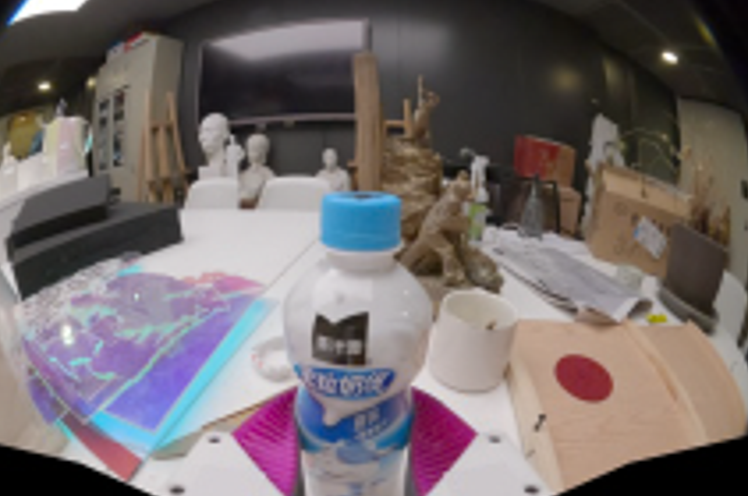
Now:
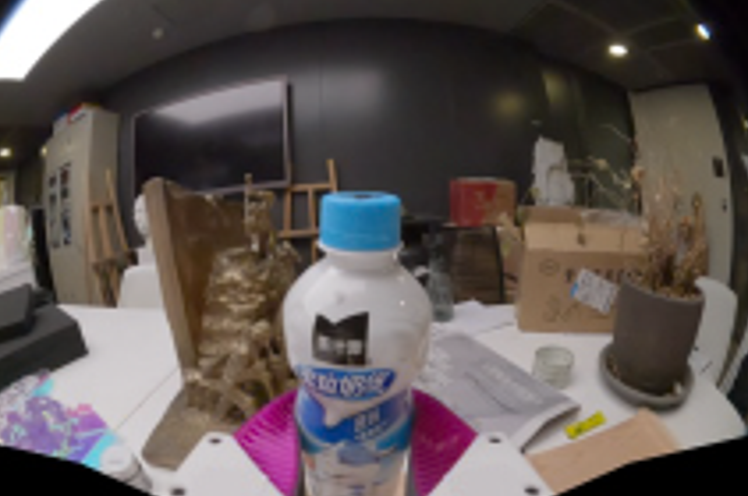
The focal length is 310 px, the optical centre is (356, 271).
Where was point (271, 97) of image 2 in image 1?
[351, 36]
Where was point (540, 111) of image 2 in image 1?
[599, 92]
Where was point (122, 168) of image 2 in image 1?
[184, 92]
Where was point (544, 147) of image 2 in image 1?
[602, 123]
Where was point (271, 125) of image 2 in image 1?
[350, 62]
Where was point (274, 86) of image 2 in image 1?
[355, 26]
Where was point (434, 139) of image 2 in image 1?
[503, 97]
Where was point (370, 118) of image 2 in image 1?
[446, 68]
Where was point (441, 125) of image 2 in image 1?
[511, 86]
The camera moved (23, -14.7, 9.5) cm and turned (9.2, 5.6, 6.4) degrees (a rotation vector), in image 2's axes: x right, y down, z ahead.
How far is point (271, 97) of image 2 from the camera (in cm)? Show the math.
Same point in image 1: (351, 36)
Lens distortion: too large to triangulate
Estimated depth ≈ 204.4 cm
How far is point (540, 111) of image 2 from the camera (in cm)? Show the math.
Same point in image 1: (599, 92)
Lens distortion: too large to triangulate
Estimated depth ≈ 211.5 cm
